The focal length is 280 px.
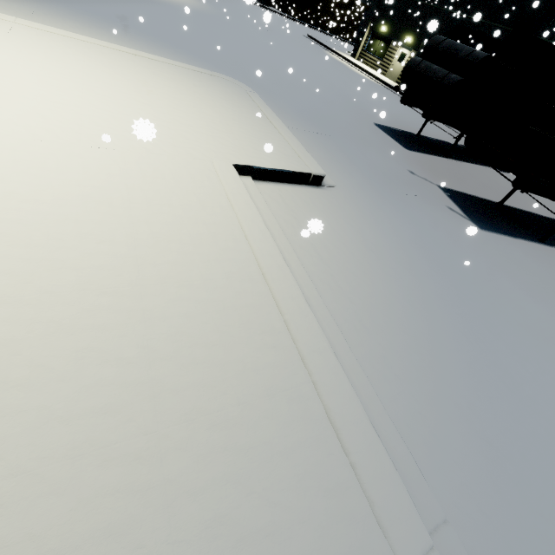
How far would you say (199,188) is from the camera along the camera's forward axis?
12.7ft

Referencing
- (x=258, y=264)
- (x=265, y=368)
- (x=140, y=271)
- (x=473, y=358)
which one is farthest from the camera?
(x=473, y=358)

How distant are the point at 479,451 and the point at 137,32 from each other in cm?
1386

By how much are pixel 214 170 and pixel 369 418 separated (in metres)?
3.91

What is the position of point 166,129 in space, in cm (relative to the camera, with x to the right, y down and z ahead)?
(-190, -252, 473)

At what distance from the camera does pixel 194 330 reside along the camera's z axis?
2.39 meters

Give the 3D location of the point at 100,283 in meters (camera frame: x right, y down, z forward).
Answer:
(-1.54, 0.05, 2.41)

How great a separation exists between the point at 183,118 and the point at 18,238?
3.92 m

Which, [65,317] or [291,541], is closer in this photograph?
[291,541]

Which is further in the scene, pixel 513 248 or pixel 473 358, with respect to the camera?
pixel 513 248

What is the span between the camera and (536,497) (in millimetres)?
2646

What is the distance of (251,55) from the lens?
13.2m

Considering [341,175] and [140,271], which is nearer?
[140,271]

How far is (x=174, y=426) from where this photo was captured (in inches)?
73.9

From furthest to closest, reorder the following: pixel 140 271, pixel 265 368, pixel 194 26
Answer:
1. pixel 194 26
2. pixel 140 271
3. pixel 265 368

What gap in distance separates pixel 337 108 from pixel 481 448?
12033 millimetres

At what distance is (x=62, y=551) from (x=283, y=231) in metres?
3.75

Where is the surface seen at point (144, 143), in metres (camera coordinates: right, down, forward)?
(-2.01, -2.03, 4.20)

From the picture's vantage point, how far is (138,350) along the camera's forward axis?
2145mm

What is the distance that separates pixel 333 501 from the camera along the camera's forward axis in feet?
6.20

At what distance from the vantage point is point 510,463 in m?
2.79

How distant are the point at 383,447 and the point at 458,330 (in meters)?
2.54

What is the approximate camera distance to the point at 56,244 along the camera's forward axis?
253 cm
